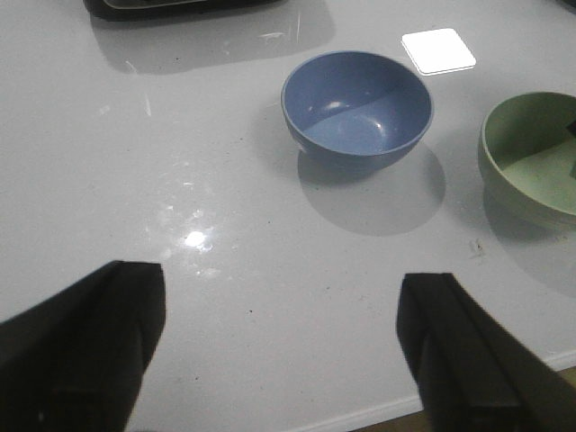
The depth of the point at (119, 275) is 10.0 centimetres.
Comparing the point at (377, 393) and the point at (455, 132), the smaller distance from the camera belongs to the point at (377, 393).
In camera coordinates, the point at (157, 175) has a depth of 41.0 centimetres.
The 3D distance between the point at (441, 120) and the point at (157, 175) comes to 28.9 centimetres.
